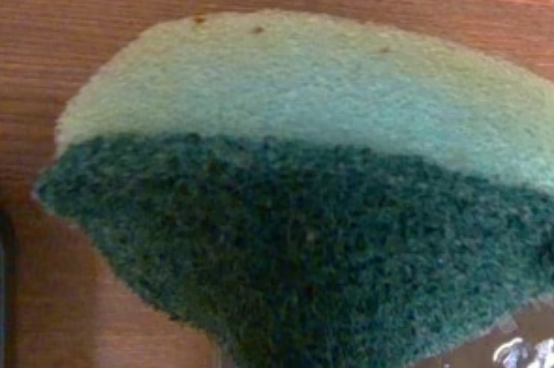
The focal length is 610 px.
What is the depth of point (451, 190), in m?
0.063
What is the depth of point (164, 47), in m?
0.069
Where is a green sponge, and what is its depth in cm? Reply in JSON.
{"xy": [335, 183], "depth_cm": 6.2}
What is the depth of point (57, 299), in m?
0.290
